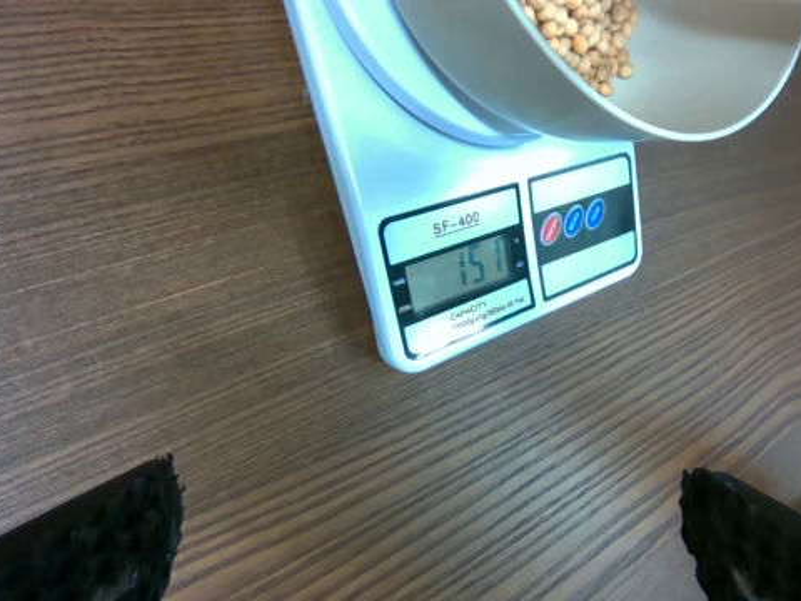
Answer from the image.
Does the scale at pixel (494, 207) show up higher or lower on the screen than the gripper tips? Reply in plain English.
The scale at pixel (494, 207) is higher in the image.
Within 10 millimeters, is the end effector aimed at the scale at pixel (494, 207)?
No.
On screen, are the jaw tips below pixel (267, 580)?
No.
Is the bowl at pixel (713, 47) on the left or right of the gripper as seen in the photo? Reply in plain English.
The lateral correction needed for the bowl is to the right.
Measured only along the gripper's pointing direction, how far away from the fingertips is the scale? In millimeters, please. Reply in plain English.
In the gripper's forward direction, the gap from the tips to the scale measures 142 millimeters.
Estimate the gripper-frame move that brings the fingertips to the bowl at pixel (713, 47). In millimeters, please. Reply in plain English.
Using the gripper's own axes, the move from the fingertips to the bowl at pixel (713, 47) is 102 millimeters to the right, 69 millimeters up and 154 millimeters forward.
